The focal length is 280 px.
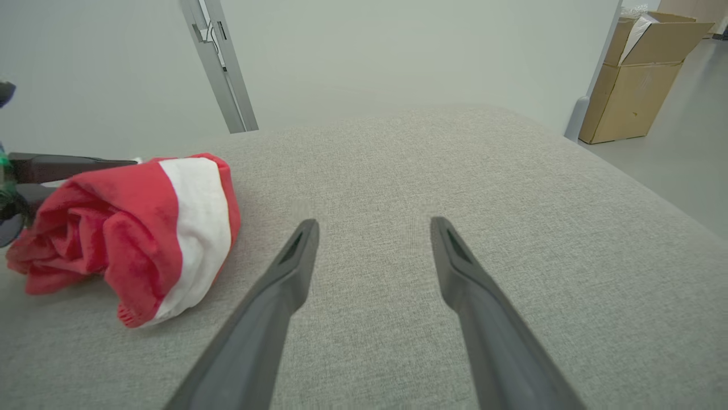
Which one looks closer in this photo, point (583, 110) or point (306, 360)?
point (306, 360)

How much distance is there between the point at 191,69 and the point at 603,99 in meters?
1.357

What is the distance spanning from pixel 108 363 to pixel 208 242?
9.5 cm

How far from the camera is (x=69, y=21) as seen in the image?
529 mm

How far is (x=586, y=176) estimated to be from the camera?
0.936 ft

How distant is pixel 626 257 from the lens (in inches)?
8.02

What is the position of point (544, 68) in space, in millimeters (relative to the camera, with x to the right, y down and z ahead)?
(499, -375, 755)

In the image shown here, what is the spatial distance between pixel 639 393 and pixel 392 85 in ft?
2.343

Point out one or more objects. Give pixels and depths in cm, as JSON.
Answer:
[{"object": "cardboard box", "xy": [636, 73], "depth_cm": 94.3}, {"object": "garment", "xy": [141, 228], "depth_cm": 15.3}, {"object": "grey metal post", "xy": [214, 64], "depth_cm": 63.1}]

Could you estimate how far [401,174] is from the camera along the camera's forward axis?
29.9 centimetres

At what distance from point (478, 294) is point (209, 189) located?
185 millimetres

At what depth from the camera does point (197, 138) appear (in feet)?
2.373

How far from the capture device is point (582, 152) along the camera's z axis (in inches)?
12.80

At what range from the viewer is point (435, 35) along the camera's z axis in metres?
0.665

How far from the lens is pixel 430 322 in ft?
0.577

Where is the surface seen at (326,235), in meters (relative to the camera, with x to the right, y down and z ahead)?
(-0.030, 0.026, 0.235)

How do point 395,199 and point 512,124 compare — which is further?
point 512,124

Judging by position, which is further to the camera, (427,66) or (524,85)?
(524,85)
